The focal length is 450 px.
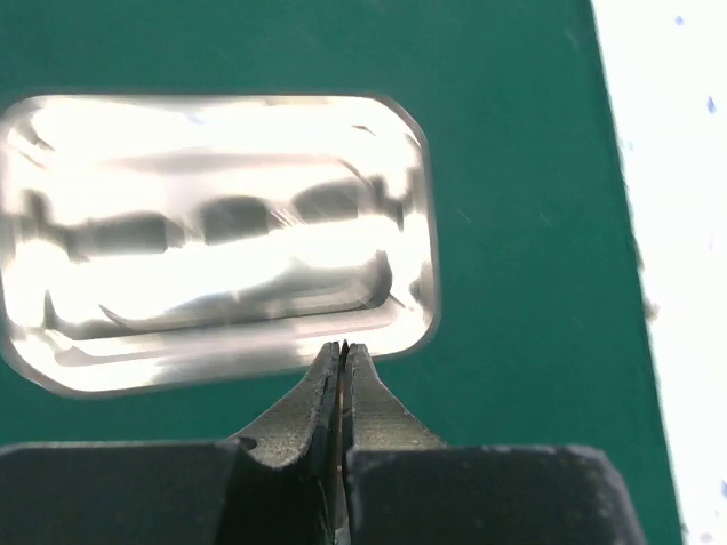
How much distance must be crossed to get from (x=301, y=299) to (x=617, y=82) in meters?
0.299

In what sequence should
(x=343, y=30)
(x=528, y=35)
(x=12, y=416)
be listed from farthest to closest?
(x=528, y=35)
(x=343, y=30)
(x=12, y=416)

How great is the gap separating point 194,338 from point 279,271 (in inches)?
2.56

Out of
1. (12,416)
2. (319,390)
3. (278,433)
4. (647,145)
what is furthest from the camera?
(647,145)

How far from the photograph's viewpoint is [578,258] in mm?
334

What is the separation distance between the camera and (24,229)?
0.823ft

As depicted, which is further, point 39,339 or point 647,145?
point 647,145

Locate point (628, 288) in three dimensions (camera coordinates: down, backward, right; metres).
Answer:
(0.013, -0.343, 0.208)

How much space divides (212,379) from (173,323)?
41mm

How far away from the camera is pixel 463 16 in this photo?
1.025 feet

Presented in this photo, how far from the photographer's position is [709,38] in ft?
1.200

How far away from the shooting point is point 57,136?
255 mm

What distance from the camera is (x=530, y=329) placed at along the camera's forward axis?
12.81 inches

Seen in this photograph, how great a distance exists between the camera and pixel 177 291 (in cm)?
27.0

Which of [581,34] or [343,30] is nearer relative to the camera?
[343,30]

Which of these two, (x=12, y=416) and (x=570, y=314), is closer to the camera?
(x=12, y=416)

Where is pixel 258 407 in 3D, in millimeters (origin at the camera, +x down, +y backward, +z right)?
(85, -281, -66)

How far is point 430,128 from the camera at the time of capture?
1.009ft

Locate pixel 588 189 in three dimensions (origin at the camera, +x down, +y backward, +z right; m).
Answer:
(-0.064, -0.335, 0.171)

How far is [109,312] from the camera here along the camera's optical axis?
26.1cm

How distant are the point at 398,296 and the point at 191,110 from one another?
0.174 metres

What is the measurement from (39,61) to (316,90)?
15.7 cm

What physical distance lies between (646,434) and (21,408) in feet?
1.422
